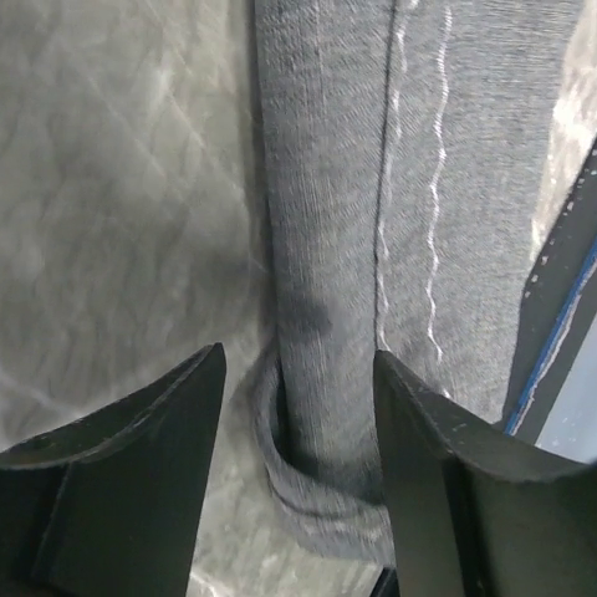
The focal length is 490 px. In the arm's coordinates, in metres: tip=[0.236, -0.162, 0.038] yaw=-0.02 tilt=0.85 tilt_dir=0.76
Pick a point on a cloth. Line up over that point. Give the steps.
Cloth: pixel (408, 108)
Where the gripper would land: (244, 328)
Error right in the image ≈ 0.057 m
Error up in the image ≈ 0.074 m
Image right, in the arm's axes = (cos(yaw), sin(yaw)) = (cos(-0.02), sin(-0.02)) = (1.000, -0.020)
Image up, in the arm's axes = (-sin(yaw), cos(yaw)) = (0.020, 1.000)
Move = error right × image right + error up × image up = 0.057 × (1.000, -0.020) + 0.074 × (0.020, 1.000) = (0.058, 0.073) m
Goal = tip + move = (0.236, -0.162) + (0.058, 0.073) = (0.294, -0.089) m
Length of the move = √(0.058² + 0.073²) = 0.093 m
Already lined up (within 0.02 m)? 0.093 ≥ 0.02, so no
